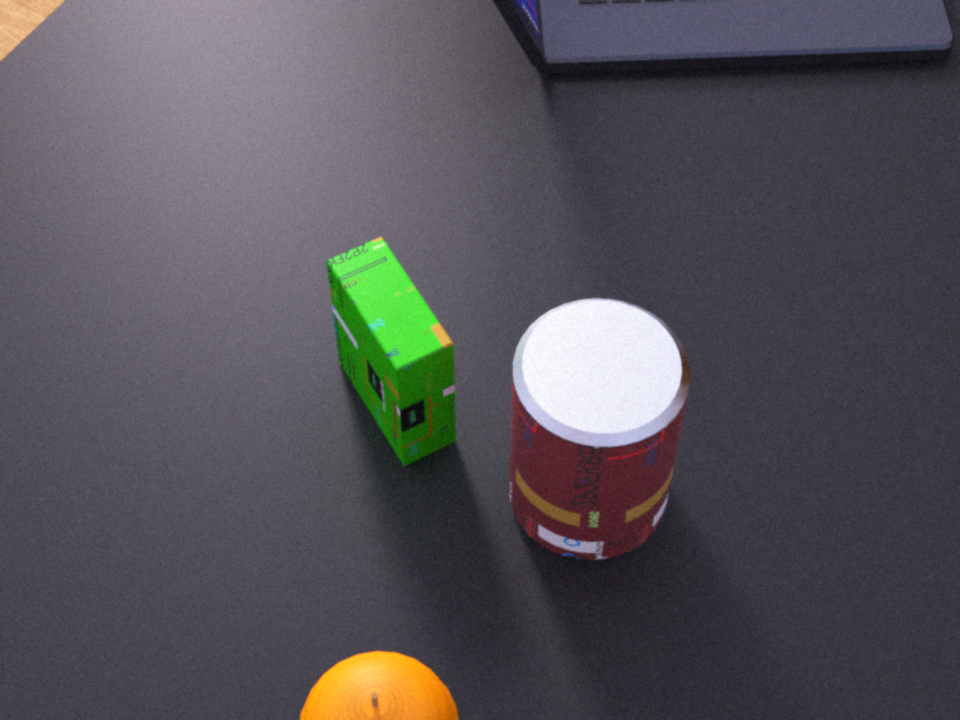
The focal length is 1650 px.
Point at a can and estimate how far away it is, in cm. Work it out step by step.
Position in the image: (595, 427)
Edges: (511, 427), (679, 432)
Size in pixels = sqrt((679 - 511)^2 + (432 - 427)^2) = 168 px
True size: about 7.1 cm
Depth = focal length * true size / size in pixels = 1650 * 7.1 / 168 = 69.7 cm
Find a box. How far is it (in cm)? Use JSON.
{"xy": [393, 350], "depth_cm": 71.9}
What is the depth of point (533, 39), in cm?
90.0
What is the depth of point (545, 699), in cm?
71.9
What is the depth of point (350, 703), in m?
0.654
